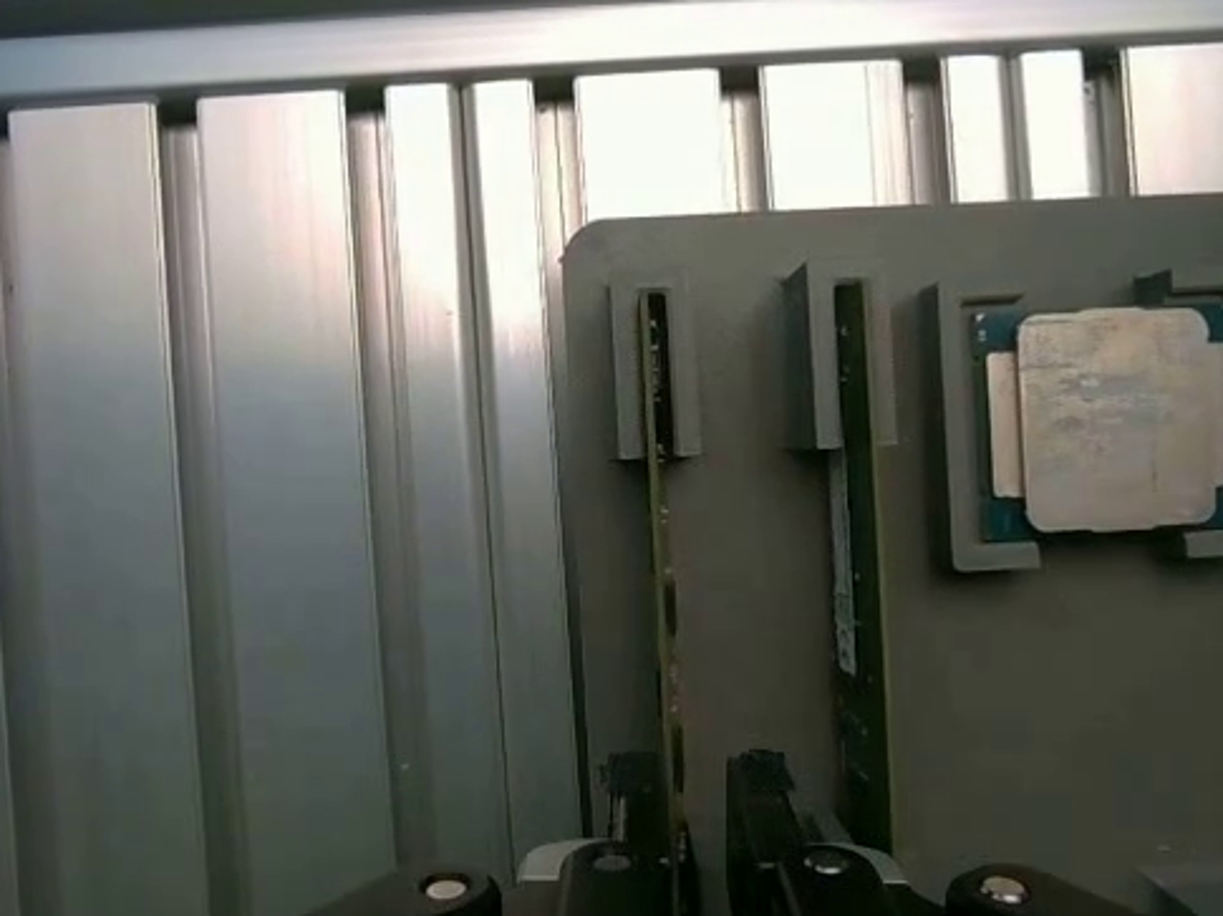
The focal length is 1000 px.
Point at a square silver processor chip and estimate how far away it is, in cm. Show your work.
Location: (1123, 384)
Edges: (1121, 308), (1130, 527)
Apparent size = sqrt((1130 - 1121)^2 + (527 - 308)^2) = 219 px
Real size ≈ 4.3 cm
Depth = focal length * real size / apparent size = 1000 * 4.3 / 219 = 19.6 cm
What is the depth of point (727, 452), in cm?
20.5
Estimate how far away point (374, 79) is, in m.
0.212
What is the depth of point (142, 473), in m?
0.209
